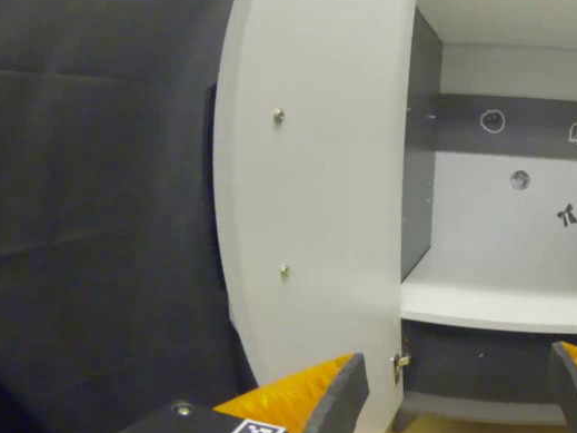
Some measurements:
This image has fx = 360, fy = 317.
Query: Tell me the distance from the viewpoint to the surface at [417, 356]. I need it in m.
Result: 0.581
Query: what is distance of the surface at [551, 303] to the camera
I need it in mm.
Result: 368
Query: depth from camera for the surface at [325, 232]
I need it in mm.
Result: 265
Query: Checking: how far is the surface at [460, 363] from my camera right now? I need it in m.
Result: 0.531
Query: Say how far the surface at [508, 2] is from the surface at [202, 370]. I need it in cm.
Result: 122.7
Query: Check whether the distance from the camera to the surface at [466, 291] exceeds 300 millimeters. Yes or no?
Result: Yes
